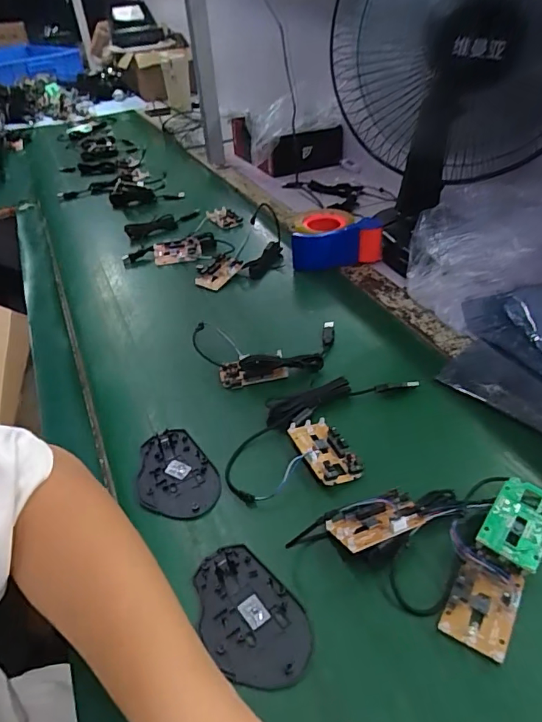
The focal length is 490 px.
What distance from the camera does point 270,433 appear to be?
1.675 ft

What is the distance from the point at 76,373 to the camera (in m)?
0.620

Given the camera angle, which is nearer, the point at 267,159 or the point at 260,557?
the point at 260,557

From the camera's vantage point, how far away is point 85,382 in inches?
23.79

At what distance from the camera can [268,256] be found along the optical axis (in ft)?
2.721

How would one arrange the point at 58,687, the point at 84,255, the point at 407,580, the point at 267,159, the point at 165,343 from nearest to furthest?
the point at 407,580, the point at 58,687, the point at 165,343, the point at 84,255, the point at 267,159

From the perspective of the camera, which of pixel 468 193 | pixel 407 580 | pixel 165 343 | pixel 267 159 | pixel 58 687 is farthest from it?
pixel 267 159

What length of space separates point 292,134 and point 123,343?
30.48 inches

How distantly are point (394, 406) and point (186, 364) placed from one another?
25.4 cm

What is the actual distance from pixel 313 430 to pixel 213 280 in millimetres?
367

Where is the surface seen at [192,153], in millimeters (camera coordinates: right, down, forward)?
(-233, -616, 1439)

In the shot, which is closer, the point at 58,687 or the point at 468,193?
the point at 58,687

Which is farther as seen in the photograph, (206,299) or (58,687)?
(206,299)

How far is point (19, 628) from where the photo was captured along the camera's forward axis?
1.628ft

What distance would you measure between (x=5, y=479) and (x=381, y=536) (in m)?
0.274

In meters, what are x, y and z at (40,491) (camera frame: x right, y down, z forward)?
(-0.147, 0.083, 0.310)

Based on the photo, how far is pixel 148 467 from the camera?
485mm

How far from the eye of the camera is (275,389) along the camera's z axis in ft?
1.854

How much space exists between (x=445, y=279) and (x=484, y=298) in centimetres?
6.1

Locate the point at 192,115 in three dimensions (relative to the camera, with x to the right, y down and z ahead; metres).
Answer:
(-0.275, -0.863, 1.711)

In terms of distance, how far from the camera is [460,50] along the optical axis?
1.874 feet

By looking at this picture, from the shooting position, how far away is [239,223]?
0.977 meters

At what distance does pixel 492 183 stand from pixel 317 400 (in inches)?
16.85
